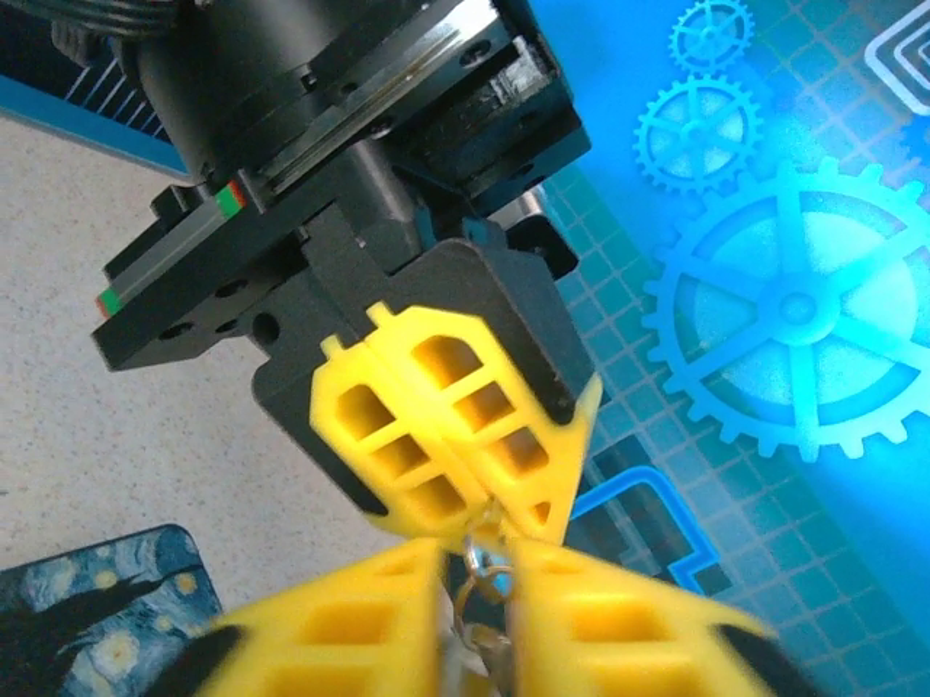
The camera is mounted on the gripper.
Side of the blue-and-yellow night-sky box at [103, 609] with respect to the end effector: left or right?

Left

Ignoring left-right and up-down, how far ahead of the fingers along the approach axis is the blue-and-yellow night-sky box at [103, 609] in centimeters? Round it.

Roughly 14cm

